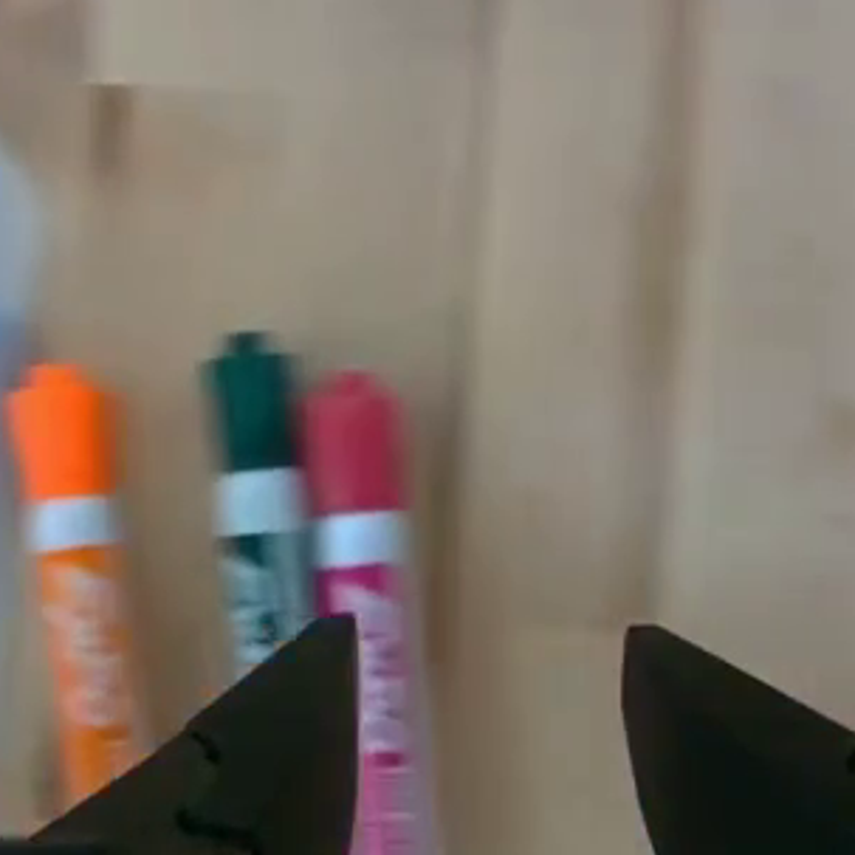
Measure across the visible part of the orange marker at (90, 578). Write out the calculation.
Physical size ≈ 1.7 cm
Endpoints: (40, 586), (123, 574)
Apparent size = sqrt((123 - 40)^2 + (586 - 574)^2) = 84 px
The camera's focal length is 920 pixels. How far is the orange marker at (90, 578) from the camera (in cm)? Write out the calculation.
Depth = focal length * physical size / apparent size = 920 * 1.7 / 84 = 18.6 cm
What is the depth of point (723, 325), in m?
0.19
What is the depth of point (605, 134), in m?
0.19
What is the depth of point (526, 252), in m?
0.19
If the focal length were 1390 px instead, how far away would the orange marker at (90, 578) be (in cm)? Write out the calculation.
Depth = focal length * physical size / apparent size = 1390 * 1.7 / 84 = 28.1 cm
